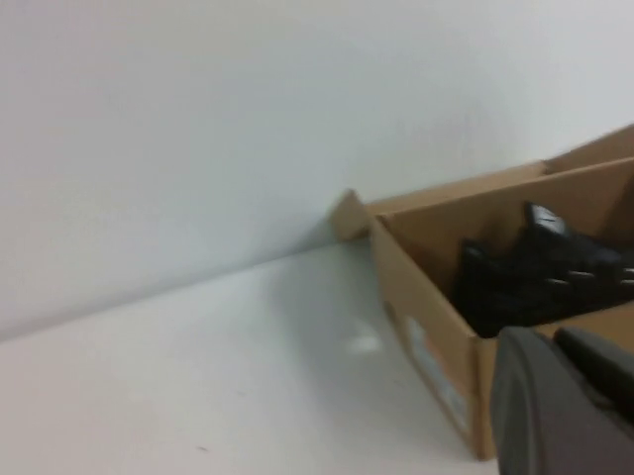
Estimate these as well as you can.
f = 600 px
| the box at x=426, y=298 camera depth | 50.1 cm |
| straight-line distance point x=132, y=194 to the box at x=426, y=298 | 37.0 cm |
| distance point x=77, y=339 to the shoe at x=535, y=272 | 52.1 cm |
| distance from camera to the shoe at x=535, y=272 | 57.7 cm |
